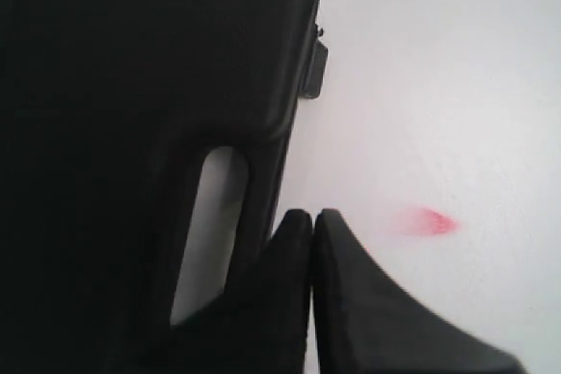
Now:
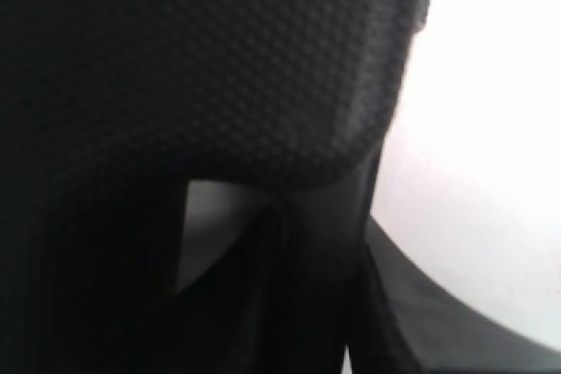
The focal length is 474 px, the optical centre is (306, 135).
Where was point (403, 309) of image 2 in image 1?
on the gripper
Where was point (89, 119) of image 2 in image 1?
[160, 114]
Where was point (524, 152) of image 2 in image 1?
[358, 159]
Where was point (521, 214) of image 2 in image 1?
[358, 191]
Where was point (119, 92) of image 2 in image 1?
[172, 105]
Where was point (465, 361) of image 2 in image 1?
on the gripper
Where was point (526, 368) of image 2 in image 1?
on the gripper
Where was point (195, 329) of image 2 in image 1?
on the gripper
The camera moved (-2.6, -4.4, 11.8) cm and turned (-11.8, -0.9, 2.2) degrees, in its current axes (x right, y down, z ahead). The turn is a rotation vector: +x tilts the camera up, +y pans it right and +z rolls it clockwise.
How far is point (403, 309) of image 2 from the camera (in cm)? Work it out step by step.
Same point in image 1: it moves with the camera, so can't triangulate
Depth ~ 7.2 cm
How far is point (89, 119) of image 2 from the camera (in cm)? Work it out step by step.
Same point in image 1: (160, 114)
Lens distortion: small
Without the rotation = (160, 114) rotated by (11.8, 0.9, -2.2) degrees = (161, 20)
Parallax in y = 20 - 119 = -99 px
Pixels from centre = 20 - 135 = -115 px
Depth = (focal length * move down - pixels from centre * move ahead) / parallax = (474 * (-4.4) - (-115) * 11.8) / (-99) = (-2085.6 - (-1357)) / (-99) = -728.6 / (-99) = 7.4 cm
